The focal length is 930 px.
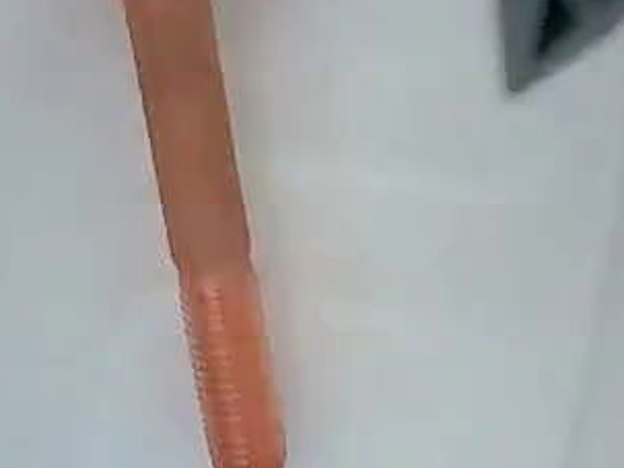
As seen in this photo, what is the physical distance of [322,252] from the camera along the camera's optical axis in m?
0.230

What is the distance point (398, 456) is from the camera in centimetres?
23.2

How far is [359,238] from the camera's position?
0.762 feet

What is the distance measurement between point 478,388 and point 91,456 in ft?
0.314

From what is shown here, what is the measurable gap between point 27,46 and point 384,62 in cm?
8.7

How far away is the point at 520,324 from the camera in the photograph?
0.242m

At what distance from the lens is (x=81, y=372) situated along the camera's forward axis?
0.720 feet

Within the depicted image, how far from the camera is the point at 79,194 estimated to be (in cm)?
22.1

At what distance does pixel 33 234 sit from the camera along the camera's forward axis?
0.220 metres

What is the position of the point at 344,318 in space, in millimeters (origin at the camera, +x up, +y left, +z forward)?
(-20, -8, 231)

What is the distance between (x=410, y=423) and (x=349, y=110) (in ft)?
0.254

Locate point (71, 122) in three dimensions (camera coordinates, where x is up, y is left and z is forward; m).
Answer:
(0.027, 0.058, 0.222)

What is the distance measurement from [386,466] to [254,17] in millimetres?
113

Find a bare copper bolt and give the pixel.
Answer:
(188, 165)

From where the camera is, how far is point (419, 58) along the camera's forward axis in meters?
0.238
